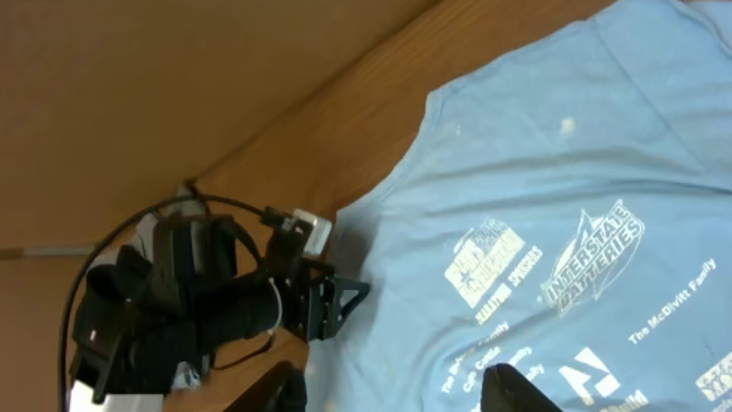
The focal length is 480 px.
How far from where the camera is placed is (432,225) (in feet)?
1.765

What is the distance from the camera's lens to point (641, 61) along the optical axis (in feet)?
1.348

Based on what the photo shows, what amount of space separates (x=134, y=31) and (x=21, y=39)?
8.9 cm

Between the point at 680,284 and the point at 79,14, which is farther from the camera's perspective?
the point at 79,14

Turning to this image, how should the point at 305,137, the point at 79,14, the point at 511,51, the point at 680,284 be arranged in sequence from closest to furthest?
the point at 680,284
the point at 79,14
the point at 511,51
the point at 305,137

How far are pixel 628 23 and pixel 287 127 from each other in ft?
1.496

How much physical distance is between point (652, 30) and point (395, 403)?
18.10 inches

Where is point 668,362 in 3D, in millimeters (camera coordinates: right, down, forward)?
(248, 128, 378)

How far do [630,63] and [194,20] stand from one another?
407mm

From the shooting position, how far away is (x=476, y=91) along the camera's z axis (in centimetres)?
51.5

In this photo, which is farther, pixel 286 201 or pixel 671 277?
pixel 286 201

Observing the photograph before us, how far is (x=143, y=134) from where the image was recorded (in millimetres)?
657

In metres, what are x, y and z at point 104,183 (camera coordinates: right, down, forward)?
(-0.408, -0.035, 0.776)

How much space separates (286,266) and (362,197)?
150mm

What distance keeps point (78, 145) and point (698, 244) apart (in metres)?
0.697

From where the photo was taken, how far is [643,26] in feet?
1.352

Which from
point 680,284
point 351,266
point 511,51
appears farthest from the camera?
point 351,266

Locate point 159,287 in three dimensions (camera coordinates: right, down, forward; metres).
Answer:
(-0.177, 0.071, 0.424)

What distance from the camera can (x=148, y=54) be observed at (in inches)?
19.76

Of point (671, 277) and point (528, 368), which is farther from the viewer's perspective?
point (528, 368)

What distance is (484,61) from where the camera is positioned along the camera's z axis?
1.681ft

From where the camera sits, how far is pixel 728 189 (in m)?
0.362

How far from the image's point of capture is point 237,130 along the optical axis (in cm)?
72.7
